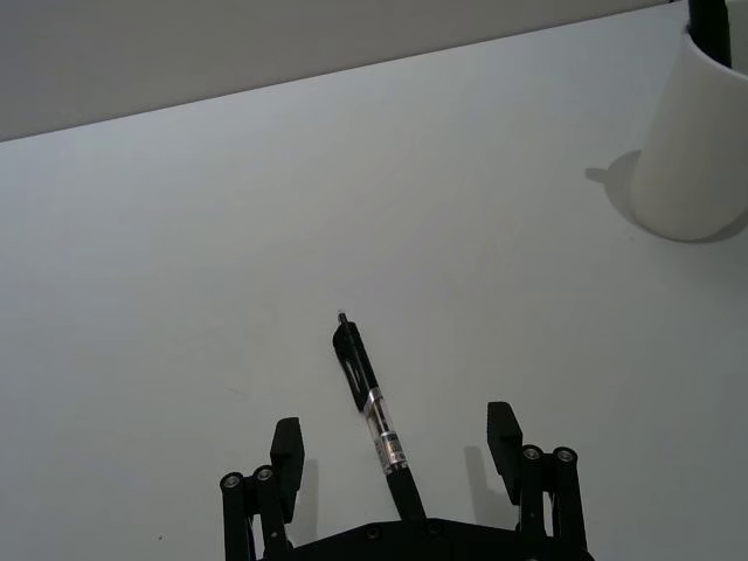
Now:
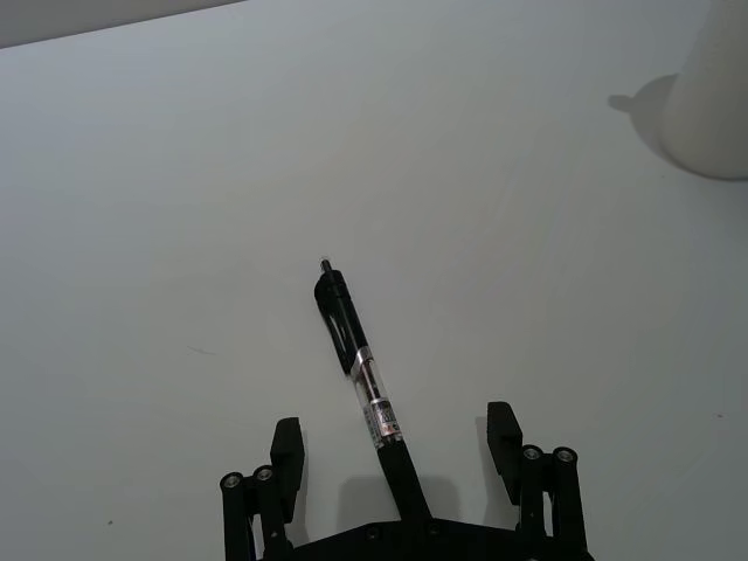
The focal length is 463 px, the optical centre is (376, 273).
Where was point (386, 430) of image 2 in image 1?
[393, 459]
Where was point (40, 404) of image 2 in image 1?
[98, 438]
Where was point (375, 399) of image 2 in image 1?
[385, 432]
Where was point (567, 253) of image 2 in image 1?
[549, 306]
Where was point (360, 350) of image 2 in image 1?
[372, 390]
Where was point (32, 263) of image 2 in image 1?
[91, 316]
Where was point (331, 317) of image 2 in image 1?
[347, 362]
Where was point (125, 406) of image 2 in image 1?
[170, 439]
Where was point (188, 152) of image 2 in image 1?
[223, 220]
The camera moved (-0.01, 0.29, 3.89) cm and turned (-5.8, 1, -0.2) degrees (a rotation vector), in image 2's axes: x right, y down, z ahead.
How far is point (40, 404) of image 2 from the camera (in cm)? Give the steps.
Same point in image 1: (98, 438)
Lens distortion: small
Without the rotation = (98, 438) rotated by (5.8, -1, 0.2) degrees = (95, 387)
Disparity in x = 95 - 40 = 55 px
Pixels from centre = 95 - 376 = -281 px
Depth = (focal length * move right - pixels from centre * move ahead) / disparity = (463 * (-0.01) - (-281) * 3.89) / 55 = (-4.63 - (-1093.09)) / 55 = 1088.46 / 55 = 19.8 cm
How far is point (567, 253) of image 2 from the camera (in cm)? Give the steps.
Same point in image 1: (549, 306)
Lens distortion: small
Without the rotation = (549, 306) rotated by (5.8, -1, 0.2) degrees = (539, 260)
Disparity in x = 539 - 567 = -28 px
Pixels from centre = 539 - 376 = 163 px
Depth = (focal length * move right - pixels from centre * move ahead) / disparity = (463 * (-0.01) - 163 * 3.89) / (-28) = (-4.63 - 634.07) / (-28) = -638.7 / (-28) = 22.8 cm
